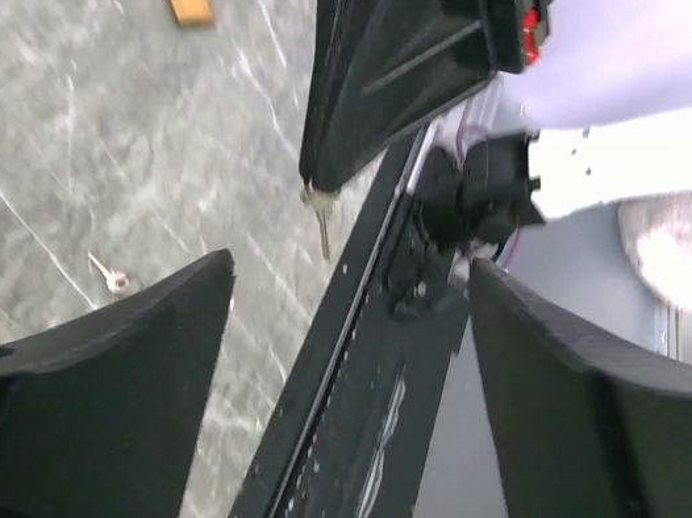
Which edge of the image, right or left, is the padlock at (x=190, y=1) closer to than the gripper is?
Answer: Left
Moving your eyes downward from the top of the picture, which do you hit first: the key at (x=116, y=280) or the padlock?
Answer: The padlock
